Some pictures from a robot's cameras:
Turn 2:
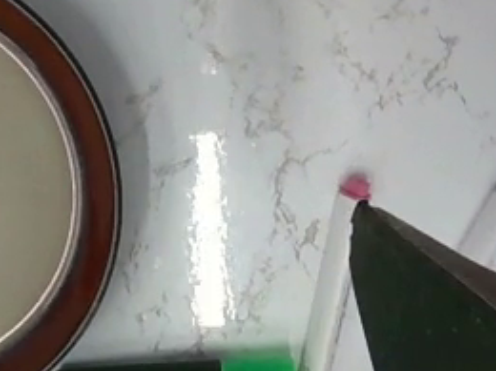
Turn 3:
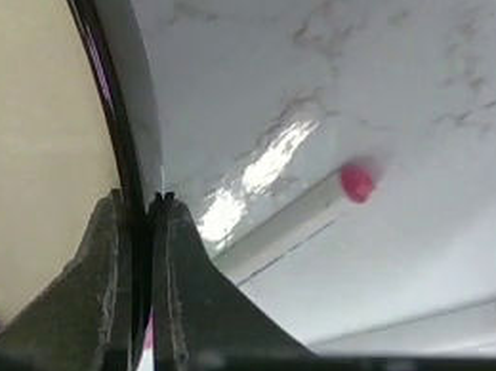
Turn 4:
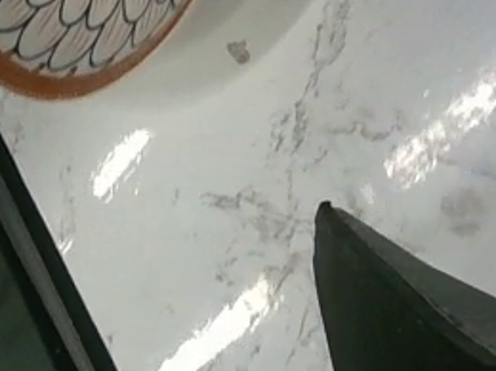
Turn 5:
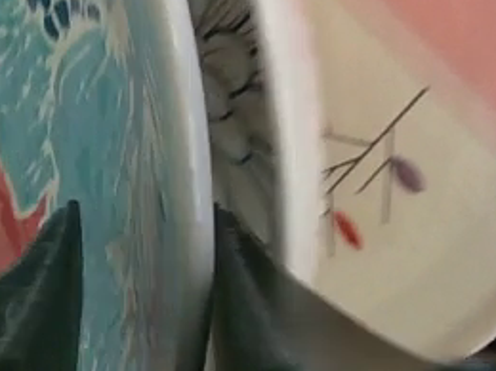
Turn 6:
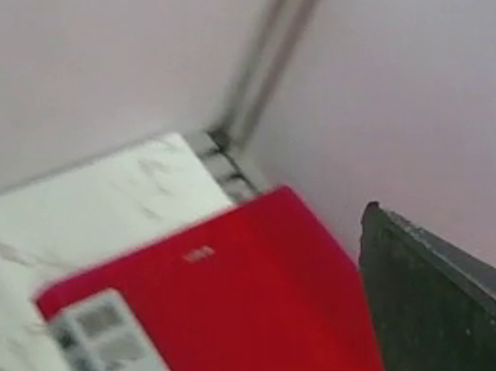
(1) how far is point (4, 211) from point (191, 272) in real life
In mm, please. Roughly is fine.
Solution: About 148 mm.
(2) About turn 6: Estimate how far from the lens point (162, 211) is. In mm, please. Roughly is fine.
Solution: It's about 596 mm away.
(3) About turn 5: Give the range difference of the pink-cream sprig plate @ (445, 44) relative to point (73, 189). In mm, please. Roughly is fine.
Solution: Estimated 50 mm.
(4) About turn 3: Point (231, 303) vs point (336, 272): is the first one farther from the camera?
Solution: no
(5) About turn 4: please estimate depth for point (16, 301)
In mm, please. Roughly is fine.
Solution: Estimated at 362 mm.
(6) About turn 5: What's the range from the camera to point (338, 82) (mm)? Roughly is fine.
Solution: 231 mm or so.
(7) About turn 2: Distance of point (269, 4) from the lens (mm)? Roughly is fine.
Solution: Close to 303 mm.
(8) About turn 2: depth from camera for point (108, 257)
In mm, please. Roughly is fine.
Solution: About 298 mm.
